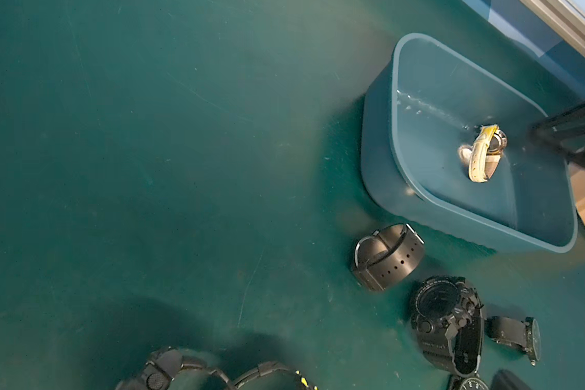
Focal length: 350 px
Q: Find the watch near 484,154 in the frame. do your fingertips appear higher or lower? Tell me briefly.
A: In the frame, the fingertips appear lower than the watch near 484,154.
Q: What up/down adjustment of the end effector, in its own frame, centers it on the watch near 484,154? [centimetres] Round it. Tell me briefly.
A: Move 6 centimeters down.
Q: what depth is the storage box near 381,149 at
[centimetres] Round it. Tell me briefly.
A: 28 centimeters from the camera.
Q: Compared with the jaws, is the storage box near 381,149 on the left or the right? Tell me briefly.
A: That's right.
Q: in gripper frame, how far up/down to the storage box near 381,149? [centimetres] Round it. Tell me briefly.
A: It's 2 centimeters down.
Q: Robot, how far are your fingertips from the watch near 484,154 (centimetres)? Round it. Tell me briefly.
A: 34 centimeters away.
